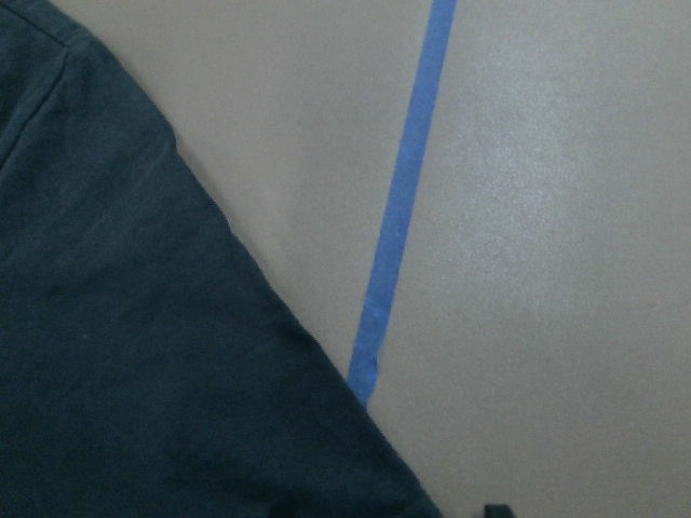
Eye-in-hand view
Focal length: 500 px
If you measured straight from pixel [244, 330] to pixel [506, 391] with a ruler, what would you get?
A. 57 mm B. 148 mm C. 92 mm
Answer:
C
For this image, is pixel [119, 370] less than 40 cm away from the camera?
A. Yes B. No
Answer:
A
